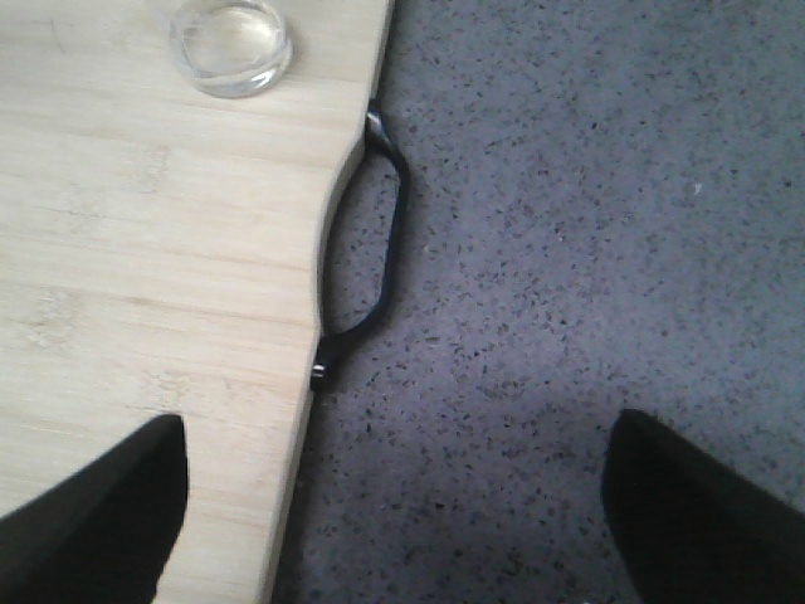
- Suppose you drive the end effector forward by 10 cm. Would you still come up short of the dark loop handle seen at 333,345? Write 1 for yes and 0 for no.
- 0
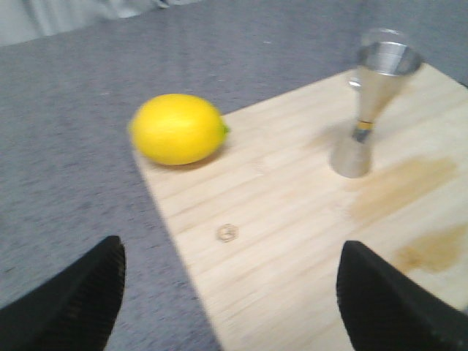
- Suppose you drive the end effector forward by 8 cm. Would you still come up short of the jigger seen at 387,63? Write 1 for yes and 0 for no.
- 1
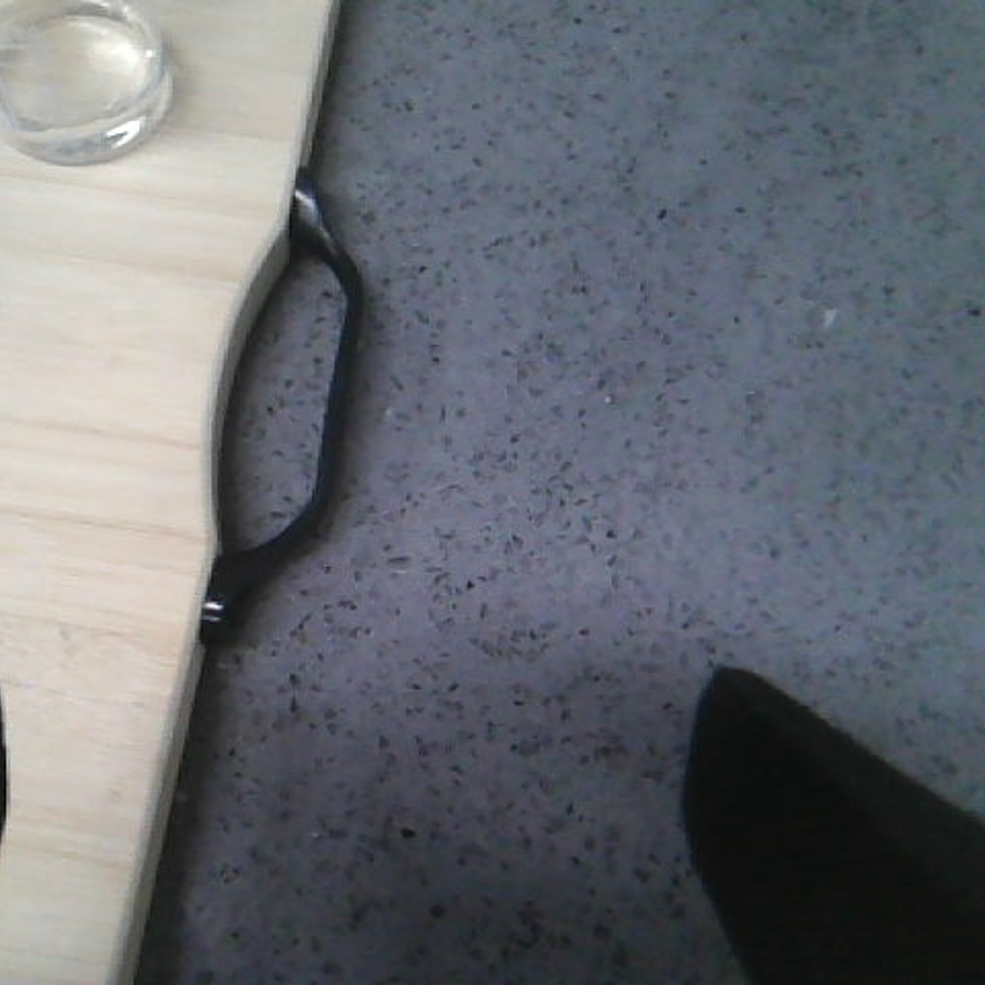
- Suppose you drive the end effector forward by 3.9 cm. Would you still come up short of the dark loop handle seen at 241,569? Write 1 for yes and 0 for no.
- 1
